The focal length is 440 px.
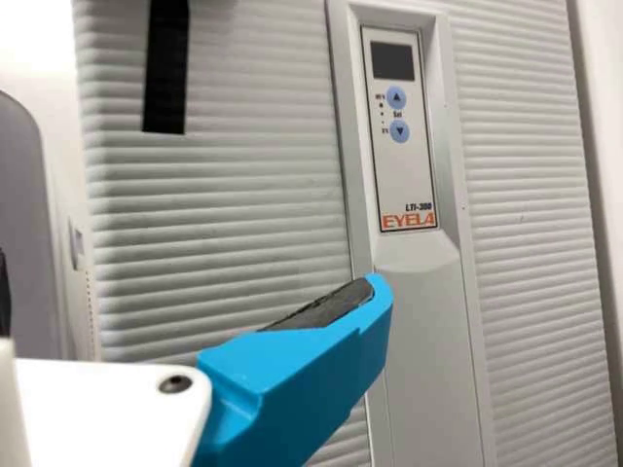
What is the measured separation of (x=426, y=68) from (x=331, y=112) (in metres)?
0.048

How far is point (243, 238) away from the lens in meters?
0.161

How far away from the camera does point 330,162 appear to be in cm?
17.3

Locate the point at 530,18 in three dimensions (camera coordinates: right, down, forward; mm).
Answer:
(99, -97, 199)

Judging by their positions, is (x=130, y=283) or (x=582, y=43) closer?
(x=130, y=283)

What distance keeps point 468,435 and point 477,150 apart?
0.119m

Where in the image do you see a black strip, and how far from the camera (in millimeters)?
[165, 72], 154 millimeters

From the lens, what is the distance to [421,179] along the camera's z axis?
0.184 meters

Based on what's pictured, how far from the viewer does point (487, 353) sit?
0.186 meters

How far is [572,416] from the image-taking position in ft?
0.640

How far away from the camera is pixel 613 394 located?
0.668ft

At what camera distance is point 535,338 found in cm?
19.2

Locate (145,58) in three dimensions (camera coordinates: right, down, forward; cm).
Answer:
(-5.7, -6.0, 15.2)

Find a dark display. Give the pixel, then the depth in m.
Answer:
(394, 60), 0.184 m

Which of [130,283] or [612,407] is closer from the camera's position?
[130,283]

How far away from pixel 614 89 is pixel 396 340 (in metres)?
0.153

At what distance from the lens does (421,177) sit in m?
0.184

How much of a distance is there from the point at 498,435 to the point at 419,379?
4.5 centimetres
